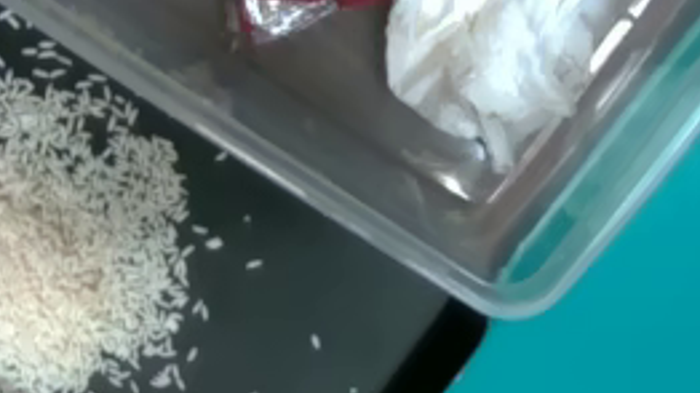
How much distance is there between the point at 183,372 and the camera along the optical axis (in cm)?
38.5

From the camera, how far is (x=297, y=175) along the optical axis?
0.877 feet

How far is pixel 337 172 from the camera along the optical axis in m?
0.340

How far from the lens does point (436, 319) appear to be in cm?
37.3

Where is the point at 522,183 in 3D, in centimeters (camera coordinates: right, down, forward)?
(7.1, -0.5, 35.2)

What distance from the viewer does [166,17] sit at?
1.159 feet

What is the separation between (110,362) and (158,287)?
0.040 m

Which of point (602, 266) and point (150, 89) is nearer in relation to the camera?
point (150, 89)

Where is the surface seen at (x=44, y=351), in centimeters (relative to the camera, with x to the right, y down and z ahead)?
(-12.8, 6.6, 38.5)

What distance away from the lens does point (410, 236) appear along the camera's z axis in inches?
10.60

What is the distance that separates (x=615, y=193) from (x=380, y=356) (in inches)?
6.05

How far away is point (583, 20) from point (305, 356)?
0.183m

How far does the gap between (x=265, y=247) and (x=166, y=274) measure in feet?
0.141

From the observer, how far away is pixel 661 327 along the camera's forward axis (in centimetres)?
36.8

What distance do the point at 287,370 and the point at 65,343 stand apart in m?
0.094

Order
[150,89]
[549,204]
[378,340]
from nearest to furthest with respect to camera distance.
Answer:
[150,89], [549,204], [378,340]

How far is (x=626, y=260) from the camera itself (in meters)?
0.363

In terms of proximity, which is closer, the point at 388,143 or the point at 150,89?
the point at 150,89

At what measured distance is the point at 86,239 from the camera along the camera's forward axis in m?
0.374

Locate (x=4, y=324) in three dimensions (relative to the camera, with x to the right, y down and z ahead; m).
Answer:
(-0.143, 0.054, 0.384)

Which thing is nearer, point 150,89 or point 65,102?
point 150,89

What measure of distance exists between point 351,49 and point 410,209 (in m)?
0.068

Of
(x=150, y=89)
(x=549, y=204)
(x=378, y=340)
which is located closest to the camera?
(x=150, y=89)
